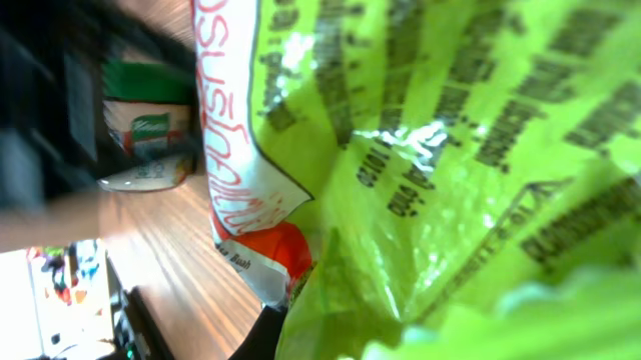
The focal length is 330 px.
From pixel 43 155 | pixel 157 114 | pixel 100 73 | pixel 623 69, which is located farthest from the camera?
pixel 157 114

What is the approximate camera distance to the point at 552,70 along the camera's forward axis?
0.243 feet

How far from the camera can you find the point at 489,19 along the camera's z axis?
3.08 inches

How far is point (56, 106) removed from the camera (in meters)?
0.090

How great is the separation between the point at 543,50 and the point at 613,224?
42 millimetres

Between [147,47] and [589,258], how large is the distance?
13.1cm

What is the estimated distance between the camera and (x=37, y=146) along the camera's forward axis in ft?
0.283

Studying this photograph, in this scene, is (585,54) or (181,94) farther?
(181,94)

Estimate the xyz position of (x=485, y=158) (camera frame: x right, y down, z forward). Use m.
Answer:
(0.045, -0.005, 0.087)

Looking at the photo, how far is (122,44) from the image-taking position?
0.098 m

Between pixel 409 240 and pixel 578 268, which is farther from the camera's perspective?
pixel 409 240

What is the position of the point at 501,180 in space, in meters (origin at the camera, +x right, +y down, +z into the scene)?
(0.048, 0.000, 0.085)

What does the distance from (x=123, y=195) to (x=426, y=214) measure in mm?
509

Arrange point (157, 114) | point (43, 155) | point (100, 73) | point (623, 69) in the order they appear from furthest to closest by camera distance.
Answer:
point (157, 114) > point (100, 73) > point (43, 155) > point (623, 69)

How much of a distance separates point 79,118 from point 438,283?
119mm

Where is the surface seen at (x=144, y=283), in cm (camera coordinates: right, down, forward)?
(-23.3, 14.1, 43.5)

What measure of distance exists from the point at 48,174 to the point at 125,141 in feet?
0.415

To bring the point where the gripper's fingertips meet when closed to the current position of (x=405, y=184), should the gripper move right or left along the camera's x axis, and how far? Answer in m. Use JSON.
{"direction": "right", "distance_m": 0.027}

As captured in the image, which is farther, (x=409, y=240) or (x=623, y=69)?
(x=409, y=240)

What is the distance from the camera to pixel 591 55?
2.73 inches

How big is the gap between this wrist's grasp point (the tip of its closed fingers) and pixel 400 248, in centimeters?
3.1

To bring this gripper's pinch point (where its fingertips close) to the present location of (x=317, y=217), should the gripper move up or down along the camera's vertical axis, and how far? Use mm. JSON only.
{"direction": "up", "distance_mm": 21}

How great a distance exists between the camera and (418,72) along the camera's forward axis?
0.089m

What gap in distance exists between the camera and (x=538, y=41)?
2.93 inches

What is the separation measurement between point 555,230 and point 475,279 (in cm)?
2.4

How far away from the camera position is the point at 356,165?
109mm

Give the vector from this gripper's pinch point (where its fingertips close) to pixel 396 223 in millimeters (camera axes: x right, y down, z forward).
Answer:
(25, -21, 10)
